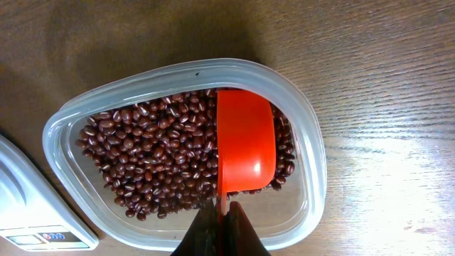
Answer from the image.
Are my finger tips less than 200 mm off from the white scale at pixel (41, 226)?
no

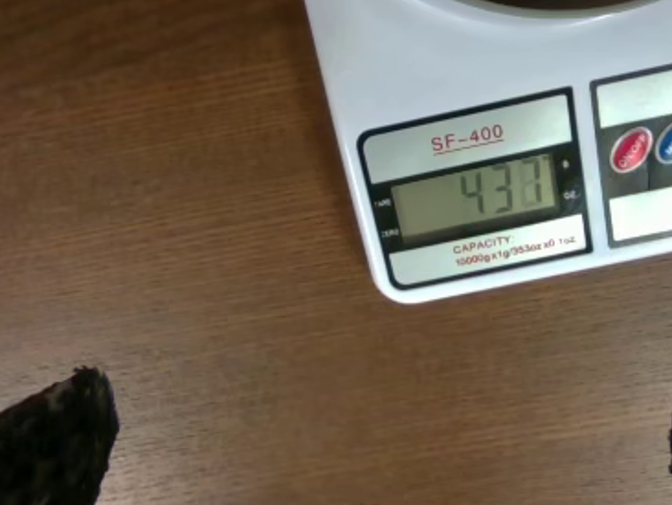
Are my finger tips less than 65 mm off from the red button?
no

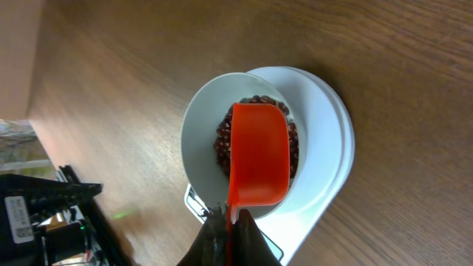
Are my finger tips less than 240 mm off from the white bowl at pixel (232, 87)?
yes

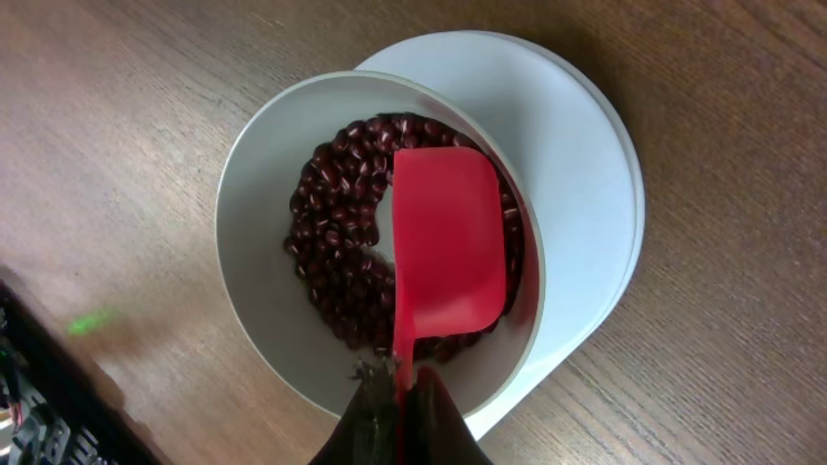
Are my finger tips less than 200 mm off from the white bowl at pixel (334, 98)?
yes

